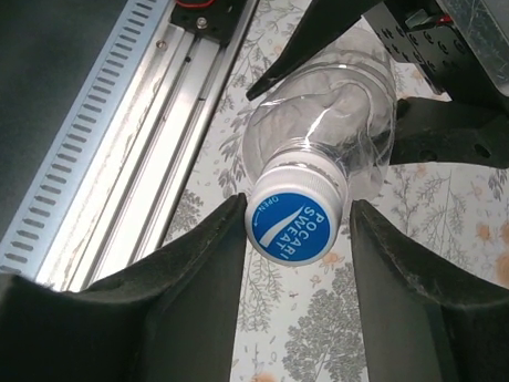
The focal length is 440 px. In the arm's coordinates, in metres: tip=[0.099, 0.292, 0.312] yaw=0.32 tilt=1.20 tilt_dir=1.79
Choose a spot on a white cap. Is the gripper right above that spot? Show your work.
White cap: at (297, 200)
Spot straight below the gripper: (298, 208)
Offset right in the image ~ -0.006 m
Offset up in the image ~ -0.001 m
Image right, in the arm's axes = (cos(yaw), sin(yaw)) = (cos(0.32), sin(0.32)) = (0.949, 0.315)
Image up, in the arm's axes = (-sin(yaw), cos(yaw)) = (-0.315, 0.949)
Move = offset right * image right + offset up * image up = -0.006 * (0.949, 0.315) + (-0.001) * (-0.315, 0.949) = (-0.005, -0.003) m
Target = tip + move = (0.099, 0.292) + (-0.005, -0.003) = (0.094, 0.289) m
Length of the move = sqrt((-0.005)**2 + (-0.003)**2) = 0.006 m
Lined up (within 0.02 m)? 0.006 < 0.02, so yes
